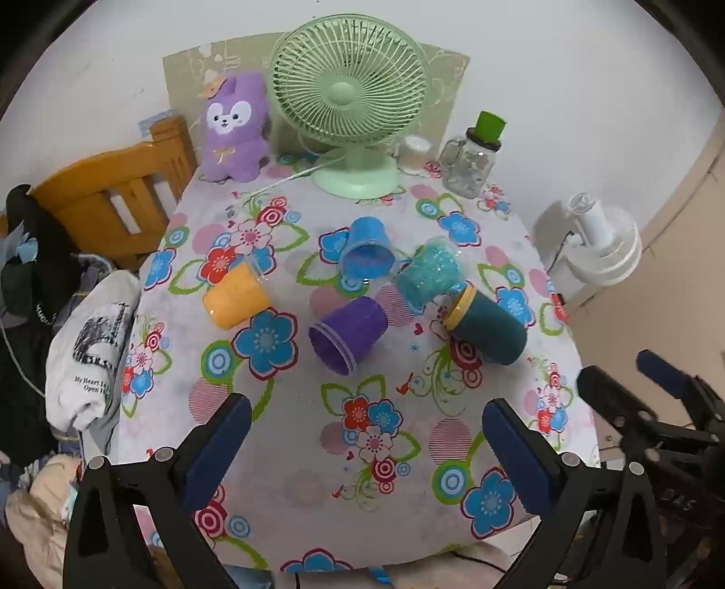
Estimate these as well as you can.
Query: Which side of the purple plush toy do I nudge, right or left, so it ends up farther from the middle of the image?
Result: right
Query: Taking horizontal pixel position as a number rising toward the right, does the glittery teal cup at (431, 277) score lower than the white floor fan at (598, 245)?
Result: yes
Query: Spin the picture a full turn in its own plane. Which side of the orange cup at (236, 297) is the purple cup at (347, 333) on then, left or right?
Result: right
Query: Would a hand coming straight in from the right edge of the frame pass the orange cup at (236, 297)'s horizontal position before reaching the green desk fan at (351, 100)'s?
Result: no
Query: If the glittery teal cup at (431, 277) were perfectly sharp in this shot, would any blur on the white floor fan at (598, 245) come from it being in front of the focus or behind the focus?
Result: behind the focus
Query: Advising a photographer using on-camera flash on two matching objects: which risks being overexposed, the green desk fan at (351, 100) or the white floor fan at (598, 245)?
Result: the green desk fan
